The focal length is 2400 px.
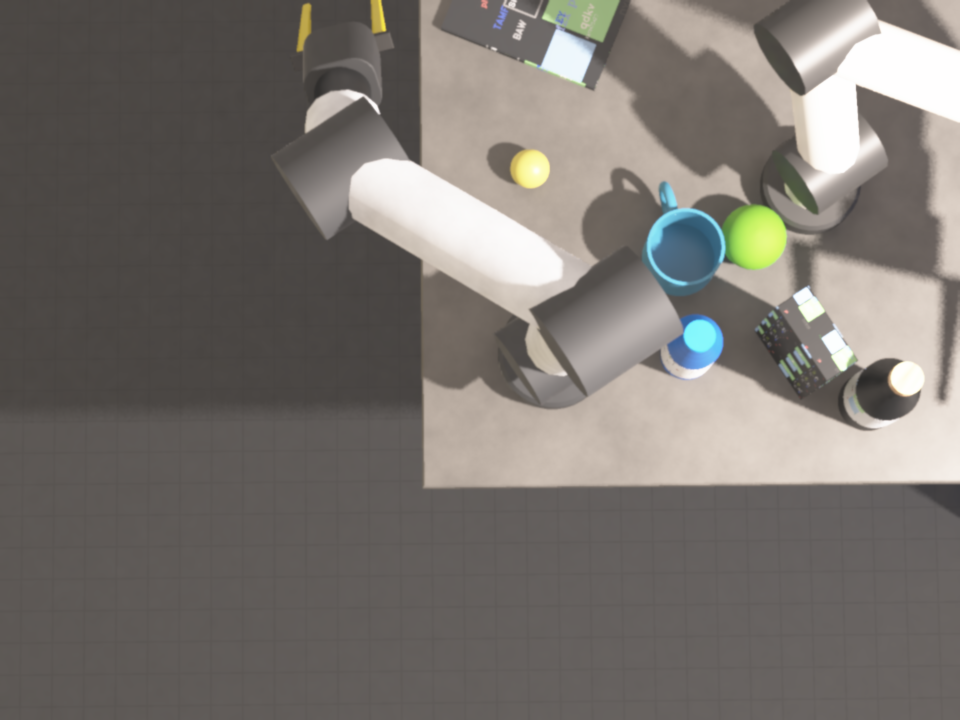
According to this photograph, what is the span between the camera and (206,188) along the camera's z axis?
11.301 feet

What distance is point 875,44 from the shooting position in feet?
6.85

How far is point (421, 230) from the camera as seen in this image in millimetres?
1955

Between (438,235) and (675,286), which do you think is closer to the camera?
(438,235)

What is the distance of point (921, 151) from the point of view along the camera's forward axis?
2.50 meters

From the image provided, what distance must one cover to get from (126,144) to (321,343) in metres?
0.40

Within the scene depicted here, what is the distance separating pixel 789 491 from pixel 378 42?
1.43m

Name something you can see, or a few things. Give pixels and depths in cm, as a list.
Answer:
- mug [682,247]: 247.9 cm
- bottle [880,394]: 229.4 cm

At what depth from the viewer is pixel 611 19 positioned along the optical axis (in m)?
2.50

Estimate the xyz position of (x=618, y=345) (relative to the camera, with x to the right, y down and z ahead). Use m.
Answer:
(0.109, -0.011, 1.887)

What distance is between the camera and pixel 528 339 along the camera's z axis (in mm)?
2294

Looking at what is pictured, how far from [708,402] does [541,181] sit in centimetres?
28.5

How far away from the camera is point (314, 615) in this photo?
3.38 meters

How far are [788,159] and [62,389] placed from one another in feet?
4.72

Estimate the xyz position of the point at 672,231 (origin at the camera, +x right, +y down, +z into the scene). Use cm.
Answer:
(19.9, -13.3, 248.1)

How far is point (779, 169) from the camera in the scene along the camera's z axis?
2360 mm

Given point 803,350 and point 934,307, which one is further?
point 934,307

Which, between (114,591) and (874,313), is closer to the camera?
(874,313)
